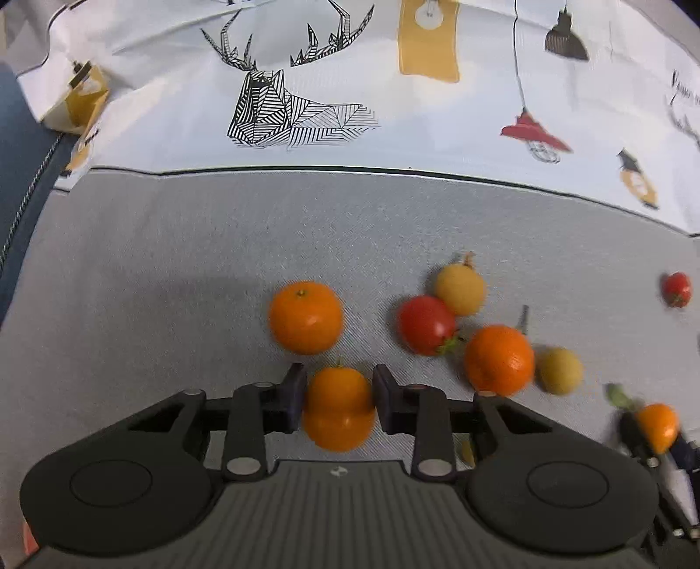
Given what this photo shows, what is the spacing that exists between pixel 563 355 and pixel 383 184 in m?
0.164

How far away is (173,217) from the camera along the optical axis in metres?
0.213

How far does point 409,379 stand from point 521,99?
297 millimetres

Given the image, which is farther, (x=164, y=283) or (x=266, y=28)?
(x=266, y=28)

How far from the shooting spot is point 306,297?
0.167m

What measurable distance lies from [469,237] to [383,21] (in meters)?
0.240

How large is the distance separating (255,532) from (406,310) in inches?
5.72

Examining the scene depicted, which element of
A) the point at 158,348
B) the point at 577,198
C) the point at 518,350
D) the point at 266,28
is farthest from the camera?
the point at 266,28

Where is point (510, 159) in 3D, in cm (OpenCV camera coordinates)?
(14.0, -11.0, 22.8)

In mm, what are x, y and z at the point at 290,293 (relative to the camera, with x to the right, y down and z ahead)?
(-27, 0, 170)

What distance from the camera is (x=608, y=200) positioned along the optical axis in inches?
8.48

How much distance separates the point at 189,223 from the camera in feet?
0.691

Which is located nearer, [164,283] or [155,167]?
[164,283]

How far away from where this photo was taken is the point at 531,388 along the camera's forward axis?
6.47 inches

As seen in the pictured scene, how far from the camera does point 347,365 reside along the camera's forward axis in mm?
175

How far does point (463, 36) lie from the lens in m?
0.242

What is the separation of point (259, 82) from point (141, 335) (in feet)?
0.780

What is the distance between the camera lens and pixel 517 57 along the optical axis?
24.5cm

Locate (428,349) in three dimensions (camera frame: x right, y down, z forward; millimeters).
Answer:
(46, 30, 166)

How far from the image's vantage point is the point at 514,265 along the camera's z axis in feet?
0.637

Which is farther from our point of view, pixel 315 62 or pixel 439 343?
pixel 315 62

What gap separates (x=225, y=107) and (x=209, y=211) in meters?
0.117

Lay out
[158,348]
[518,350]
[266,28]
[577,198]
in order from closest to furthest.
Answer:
[518,350]
[158,348]
[577,198]
[266,28]
